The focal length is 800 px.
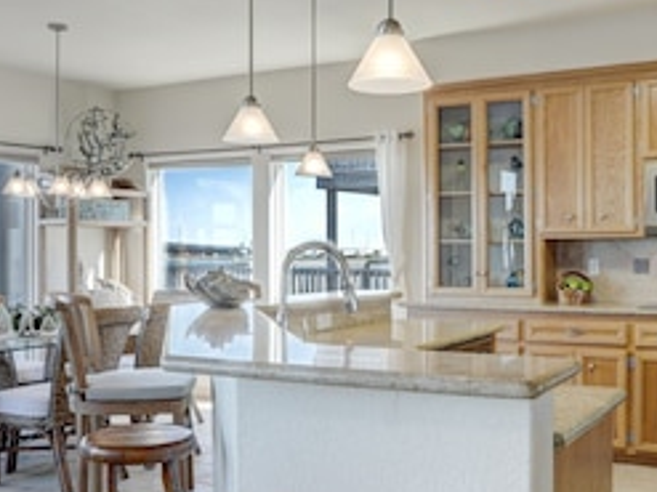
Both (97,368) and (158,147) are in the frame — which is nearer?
(97,368)

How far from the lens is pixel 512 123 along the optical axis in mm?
5244

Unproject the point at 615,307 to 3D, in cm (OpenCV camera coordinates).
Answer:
(181, 38, 489)

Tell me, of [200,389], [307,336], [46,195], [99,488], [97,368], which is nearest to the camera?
[307,336]

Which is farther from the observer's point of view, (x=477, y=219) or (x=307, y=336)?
(x=477, y=219)

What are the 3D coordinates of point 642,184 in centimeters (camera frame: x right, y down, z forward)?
(191, -37, 469)

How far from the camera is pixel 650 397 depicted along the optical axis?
4.46 metres

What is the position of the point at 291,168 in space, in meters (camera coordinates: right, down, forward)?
(-0.28, -0.64, 6.68)

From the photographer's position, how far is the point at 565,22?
202 inches

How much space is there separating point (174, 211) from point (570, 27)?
3.95 m

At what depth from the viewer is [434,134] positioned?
5494 mm

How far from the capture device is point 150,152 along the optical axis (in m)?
7.37

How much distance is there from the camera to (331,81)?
20.7ft

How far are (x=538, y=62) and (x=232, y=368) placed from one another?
163 inches

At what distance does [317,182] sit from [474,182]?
1622 mm

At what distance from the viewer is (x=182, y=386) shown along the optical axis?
3.31 metres

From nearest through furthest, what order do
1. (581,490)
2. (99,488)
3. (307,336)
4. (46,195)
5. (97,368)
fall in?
(581,490)
(307,336)
(99,488)
(97,368)
(46,195)

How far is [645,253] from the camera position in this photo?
5005mm

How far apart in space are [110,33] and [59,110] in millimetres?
1681

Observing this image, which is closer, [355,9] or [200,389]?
[355,9]

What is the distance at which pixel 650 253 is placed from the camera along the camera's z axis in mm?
4990

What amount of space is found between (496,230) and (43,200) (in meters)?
3.64

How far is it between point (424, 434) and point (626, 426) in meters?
3.38
